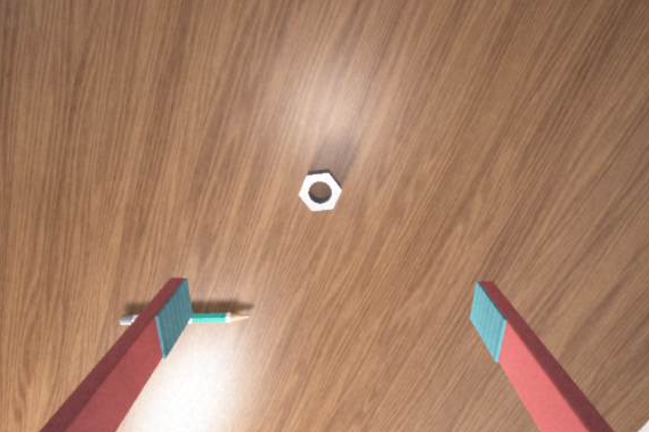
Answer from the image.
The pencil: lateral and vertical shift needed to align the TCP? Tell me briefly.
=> 13.8 cm to the left and 14.5 cm down.
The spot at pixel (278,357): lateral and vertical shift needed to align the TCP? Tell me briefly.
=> 6.0 cm to the left and 20.4 cm down.
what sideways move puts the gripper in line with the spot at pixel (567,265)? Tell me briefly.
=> Best guess: 23.2 cm to the right.
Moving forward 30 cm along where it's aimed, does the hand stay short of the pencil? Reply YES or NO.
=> NO
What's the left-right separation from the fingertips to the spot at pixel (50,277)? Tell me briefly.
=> Roughly 28.1 cm to the left for the spot at pixel (50,277).
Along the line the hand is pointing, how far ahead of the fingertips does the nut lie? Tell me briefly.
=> 17.1 cm in the pointing direction.
